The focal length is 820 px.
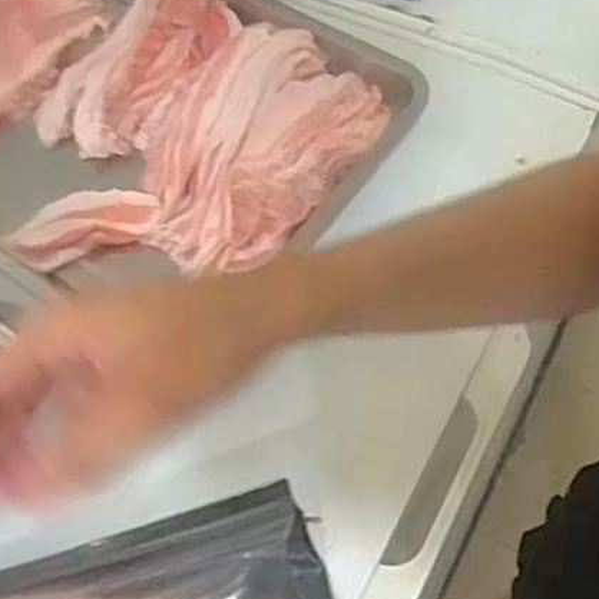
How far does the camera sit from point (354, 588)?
0.56m

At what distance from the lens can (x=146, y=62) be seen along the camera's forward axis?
737mm

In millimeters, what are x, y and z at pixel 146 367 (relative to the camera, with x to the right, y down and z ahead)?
(-65, 29, 364)

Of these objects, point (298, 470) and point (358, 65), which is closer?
point (298, 470)

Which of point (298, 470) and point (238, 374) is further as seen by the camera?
point (298, 470)

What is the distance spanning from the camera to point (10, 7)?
79.1 cm

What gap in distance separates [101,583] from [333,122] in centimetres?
39.2

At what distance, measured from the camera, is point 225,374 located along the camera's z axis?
37.7 centimetres

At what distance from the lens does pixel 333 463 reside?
60.9 centimetres

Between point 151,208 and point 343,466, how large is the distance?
26.4 cm

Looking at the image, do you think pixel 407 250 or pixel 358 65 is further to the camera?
pixel 358 65

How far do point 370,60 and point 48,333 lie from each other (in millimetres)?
456

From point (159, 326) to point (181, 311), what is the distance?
0.037 ft

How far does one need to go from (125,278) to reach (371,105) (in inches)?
9.83

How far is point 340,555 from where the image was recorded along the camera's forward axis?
0.57m

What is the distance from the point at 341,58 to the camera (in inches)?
28.35

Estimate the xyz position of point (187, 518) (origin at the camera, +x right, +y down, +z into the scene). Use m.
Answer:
(-0.072, 0.143, 0.553)

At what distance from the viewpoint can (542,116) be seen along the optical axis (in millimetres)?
705

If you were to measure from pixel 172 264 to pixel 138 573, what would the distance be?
24.5cm

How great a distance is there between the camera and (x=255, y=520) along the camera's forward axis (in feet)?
1.80

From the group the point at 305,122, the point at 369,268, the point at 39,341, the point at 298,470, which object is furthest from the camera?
the point at 305,122

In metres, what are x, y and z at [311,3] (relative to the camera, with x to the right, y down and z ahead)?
(0.013, -0.287, 0.788)

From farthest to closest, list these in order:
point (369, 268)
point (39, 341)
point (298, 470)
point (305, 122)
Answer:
1. point (305, 122)
2. point (298, 470)
3. point (369, 268)
4. point (39, 341)
